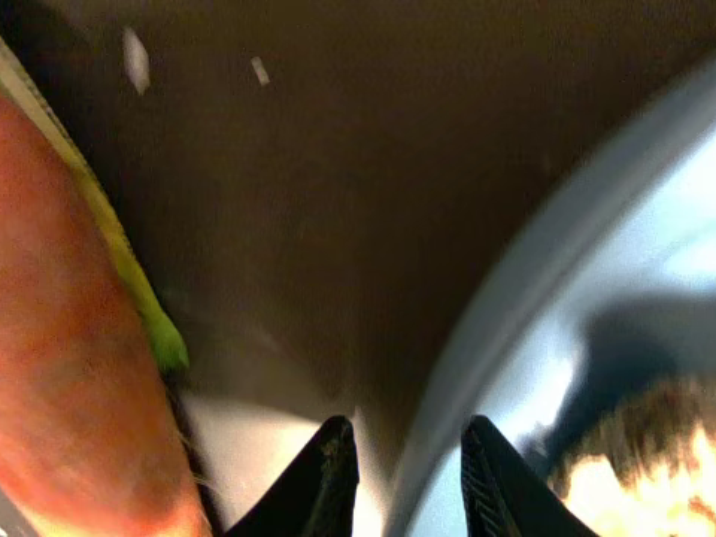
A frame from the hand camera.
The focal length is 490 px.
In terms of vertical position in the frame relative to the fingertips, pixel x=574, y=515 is further down.
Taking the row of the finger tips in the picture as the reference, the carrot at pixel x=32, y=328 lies above it.
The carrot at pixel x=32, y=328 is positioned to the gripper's left.
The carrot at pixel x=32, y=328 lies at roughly 6.7 centimeters from the camera.
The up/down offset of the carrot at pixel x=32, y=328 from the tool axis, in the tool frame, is 3.6 centimeters up.
